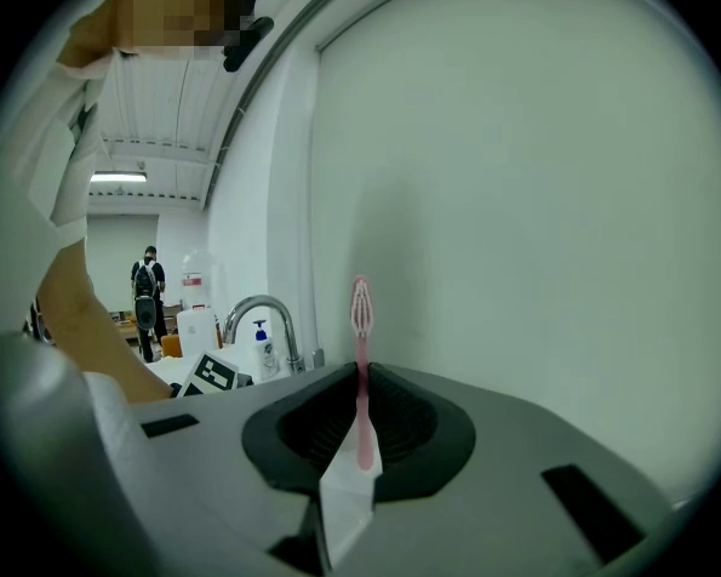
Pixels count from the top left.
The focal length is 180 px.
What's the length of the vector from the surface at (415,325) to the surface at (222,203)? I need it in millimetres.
~2025 millimetres

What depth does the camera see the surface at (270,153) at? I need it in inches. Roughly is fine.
The depth is 22 inches.

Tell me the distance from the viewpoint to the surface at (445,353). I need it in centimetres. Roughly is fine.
Approximately 38 centimetres.

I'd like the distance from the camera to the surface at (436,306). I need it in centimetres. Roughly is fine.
Approximately 38 centimetres.

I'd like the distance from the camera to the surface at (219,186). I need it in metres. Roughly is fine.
Roughly 1.75 metres.

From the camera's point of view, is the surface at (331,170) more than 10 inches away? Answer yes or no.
Yes.

